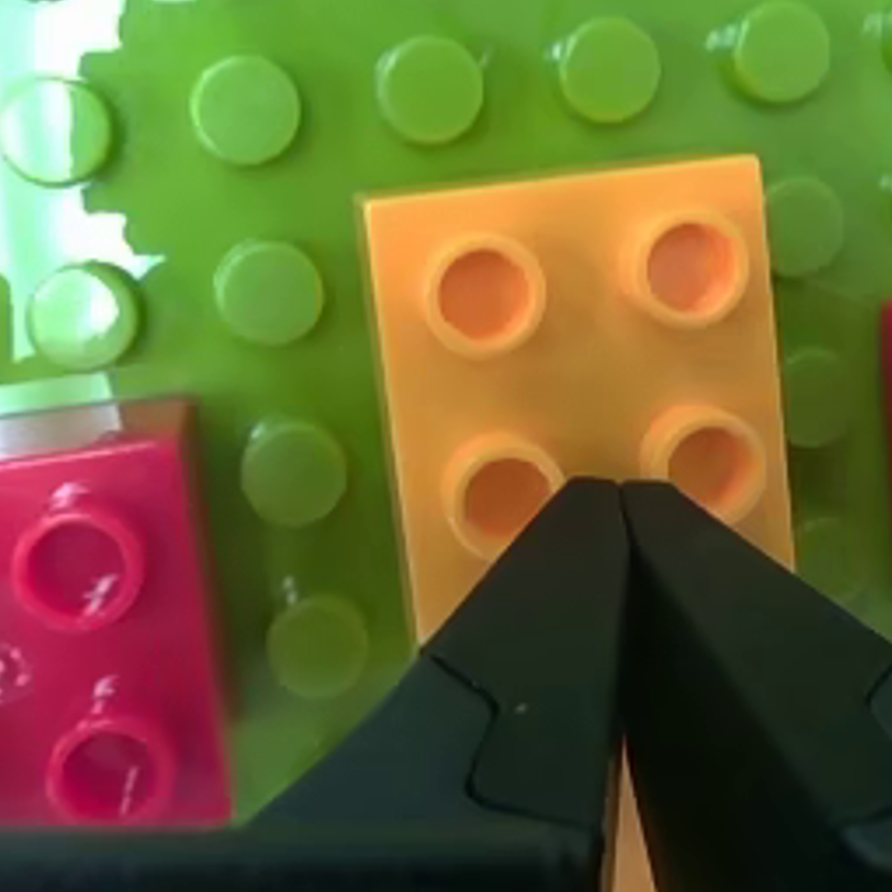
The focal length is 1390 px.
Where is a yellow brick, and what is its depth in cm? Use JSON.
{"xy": [571, 372], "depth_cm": 11.2}
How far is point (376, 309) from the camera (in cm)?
11.2
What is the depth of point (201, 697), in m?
0.110
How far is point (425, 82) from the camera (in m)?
0.123
